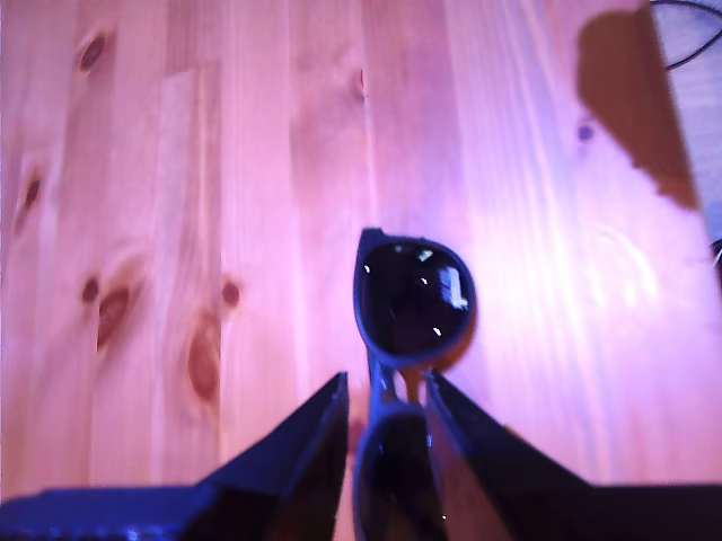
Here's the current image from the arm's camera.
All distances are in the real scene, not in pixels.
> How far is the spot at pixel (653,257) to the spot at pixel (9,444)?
Around 37.9 cm
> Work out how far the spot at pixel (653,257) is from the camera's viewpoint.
Around 19.6 cm
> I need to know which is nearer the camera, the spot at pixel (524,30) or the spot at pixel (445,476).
The spot at pixel (445,476)
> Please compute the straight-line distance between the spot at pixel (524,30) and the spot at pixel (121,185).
Around 25.5 cm
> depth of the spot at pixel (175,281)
Around 29.5 cm
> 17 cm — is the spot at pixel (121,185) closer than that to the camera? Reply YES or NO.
NO
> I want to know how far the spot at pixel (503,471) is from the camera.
Around 8.2 cm
